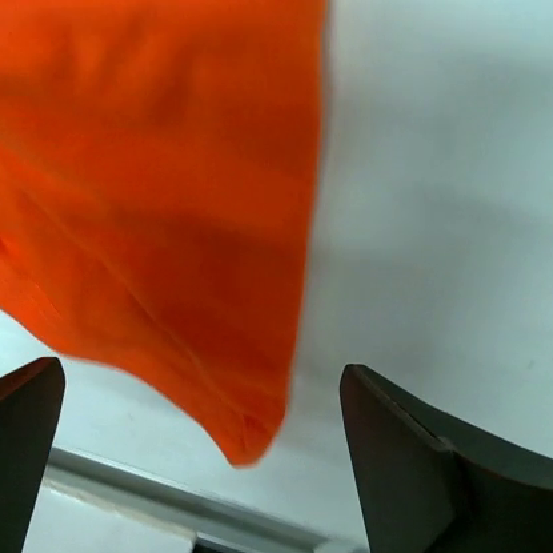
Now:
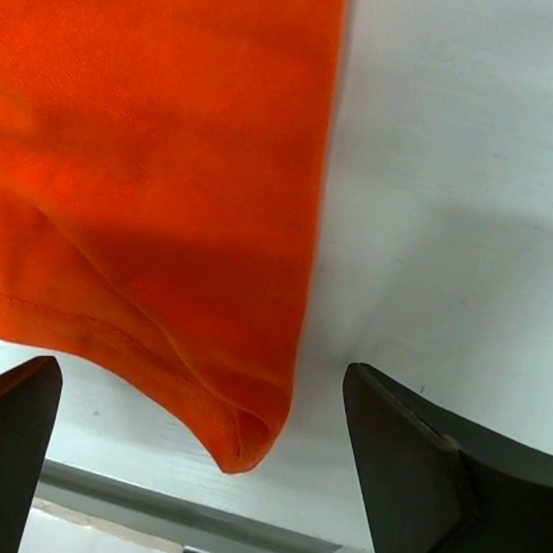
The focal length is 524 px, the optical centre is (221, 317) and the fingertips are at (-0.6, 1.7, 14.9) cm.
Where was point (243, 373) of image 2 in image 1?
[247, 385]
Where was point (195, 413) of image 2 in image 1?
[209, 418]
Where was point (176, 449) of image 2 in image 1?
[192, 447]
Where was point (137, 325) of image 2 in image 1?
[168, 346]
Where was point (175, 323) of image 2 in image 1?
[196, 344]
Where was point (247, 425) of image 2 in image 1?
[250, 429]
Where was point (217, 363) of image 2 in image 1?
[227, 377]
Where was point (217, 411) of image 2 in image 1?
[227, 415]
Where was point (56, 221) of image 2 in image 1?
[114, 272]
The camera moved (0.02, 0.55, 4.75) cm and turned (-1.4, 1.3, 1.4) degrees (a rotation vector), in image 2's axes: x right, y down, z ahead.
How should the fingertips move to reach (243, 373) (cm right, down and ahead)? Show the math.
Match in image 1: (247, 385)
Lens distortion: small
With the camera's turn undone = (247, 385) rotated by (1.4, -1.3, -1.4) degrees = (237, 371)
Disparity in x = 237 - 243 = -6 px, too small to triangulate
Depth by eye: about 14.8 cm
Right of the camera = (x - centre x) * depth / focal length = (243 - 221) * 14.8 / 524 = 0.6 cm
Down from the camera = (y - centre y) * depth / focal length = (373 - 317) * 14.8 / 524 = 1.6 cm
Offset = (right, down, depth) - fingertips = (0.6, 1.6, 14.8) - (-0.6, 1.7, 14.9) = (1.2, -0.1, -0.1) cm
Between the fingers? yes
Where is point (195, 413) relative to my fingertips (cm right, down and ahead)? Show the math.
Match in image 1: (209, 418)
Lens distortion: small
With the camera's turn undone = (209, 418) rotated by (1.4, -1.3, -1.4) degrees = (199, 405)
Disparity in y = 405 - 413 = -8 px, too small to triangulate
Depth by eye: about 16.5 cm
Right of the camera = (x - centre x) * depth / focal length = (195 - 221) * 16.5 / 524 = -0.8 cm
Down from the camera = (y - centre y) * depth / focal length = (413 - 317) * 16.5 / 524 = 3.0 cm
Offset = (right, down, depth) - fingertips = (-0.8, 3.0, 16.5) - (-0.6, 1.7, 14.9) = (-0.2, 1.3, 1.6) cm
Between the fingers? no
